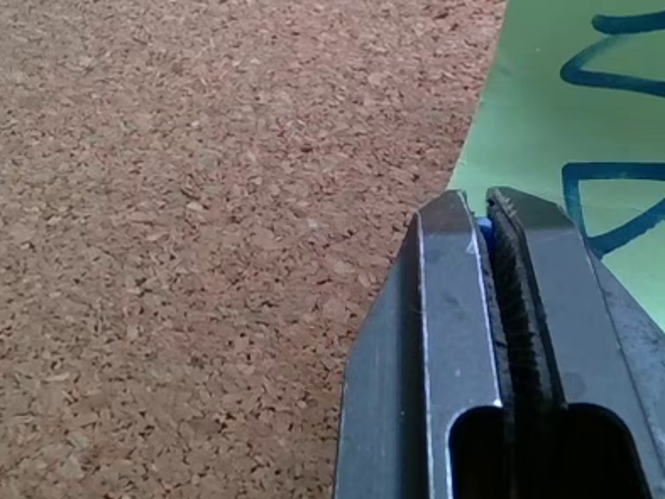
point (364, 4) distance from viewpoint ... 14 cm
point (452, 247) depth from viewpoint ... 8 cm
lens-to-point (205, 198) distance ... 12 cm
